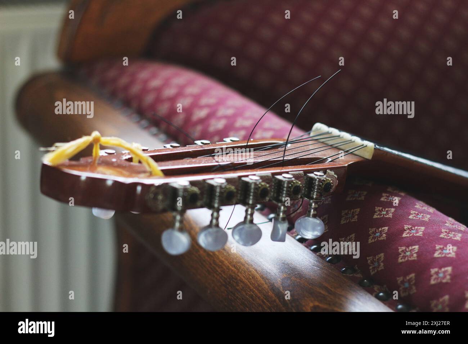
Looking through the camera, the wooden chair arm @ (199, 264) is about 466 mm away.
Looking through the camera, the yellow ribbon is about 381 mm away.
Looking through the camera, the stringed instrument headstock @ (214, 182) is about 366 mm away.
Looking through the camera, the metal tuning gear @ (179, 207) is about 359 mm away.
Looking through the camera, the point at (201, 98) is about 613 mm away.
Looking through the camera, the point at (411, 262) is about 397 mm away.
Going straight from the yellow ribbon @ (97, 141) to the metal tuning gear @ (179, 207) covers 58 mm.
